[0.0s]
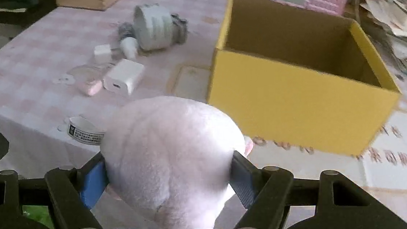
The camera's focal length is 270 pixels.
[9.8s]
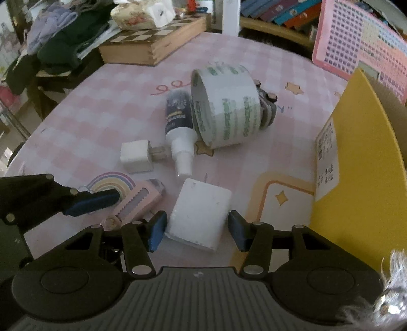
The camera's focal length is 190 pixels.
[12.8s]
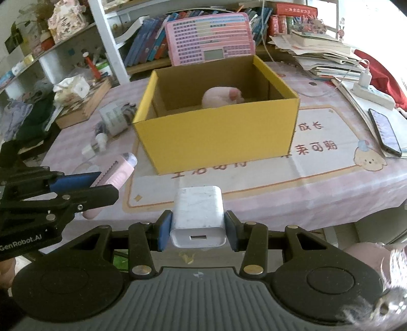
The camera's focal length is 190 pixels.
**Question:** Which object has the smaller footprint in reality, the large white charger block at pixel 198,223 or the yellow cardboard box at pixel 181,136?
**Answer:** the large white charger block

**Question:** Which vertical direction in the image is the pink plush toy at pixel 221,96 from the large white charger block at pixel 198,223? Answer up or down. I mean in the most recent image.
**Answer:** up

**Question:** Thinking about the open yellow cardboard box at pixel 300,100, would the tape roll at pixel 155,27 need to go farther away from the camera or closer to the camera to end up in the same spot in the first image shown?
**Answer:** closer

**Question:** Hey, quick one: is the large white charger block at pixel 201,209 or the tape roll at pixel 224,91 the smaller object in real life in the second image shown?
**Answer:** the large white charger block

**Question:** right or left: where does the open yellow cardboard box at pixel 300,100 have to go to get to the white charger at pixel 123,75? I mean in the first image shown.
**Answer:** left

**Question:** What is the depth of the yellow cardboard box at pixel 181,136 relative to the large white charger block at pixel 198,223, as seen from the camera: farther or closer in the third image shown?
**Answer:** farther

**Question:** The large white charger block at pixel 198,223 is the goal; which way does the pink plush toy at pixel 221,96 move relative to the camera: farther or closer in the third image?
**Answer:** closer

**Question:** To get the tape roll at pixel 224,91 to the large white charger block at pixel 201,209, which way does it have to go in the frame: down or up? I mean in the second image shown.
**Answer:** down

